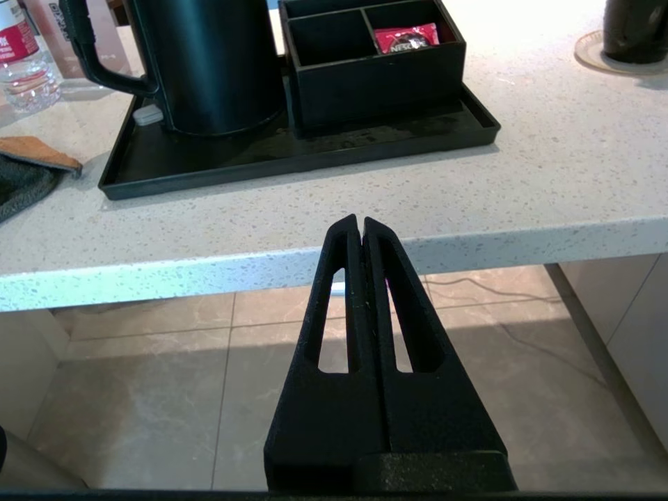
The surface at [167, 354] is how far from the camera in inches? 51.8 inches
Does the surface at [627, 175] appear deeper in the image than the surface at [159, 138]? nope
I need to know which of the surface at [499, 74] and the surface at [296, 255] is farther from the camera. the surface at [499, 74]
